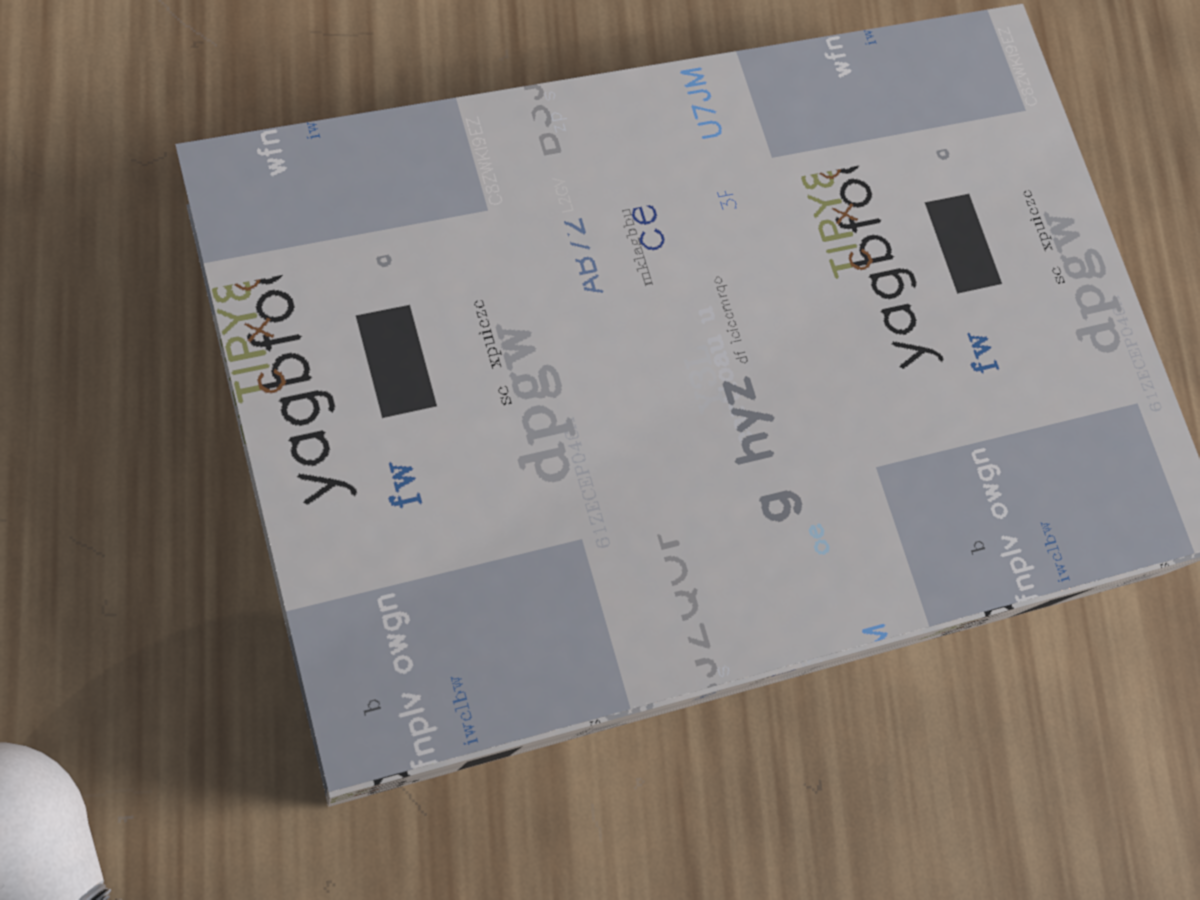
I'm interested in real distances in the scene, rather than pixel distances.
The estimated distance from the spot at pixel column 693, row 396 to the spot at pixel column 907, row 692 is 9 centimeters.
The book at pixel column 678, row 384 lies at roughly 32 centimeters from the camera.
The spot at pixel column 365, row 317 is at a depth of 31 centimeters.
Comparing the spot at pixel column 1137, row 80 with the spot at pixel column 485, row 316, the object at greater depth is the spot at pixel column 1137, row 80.
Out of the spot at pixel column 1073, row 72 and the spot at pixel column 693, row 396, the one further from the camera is the spot at pixel column 1073, row 72.
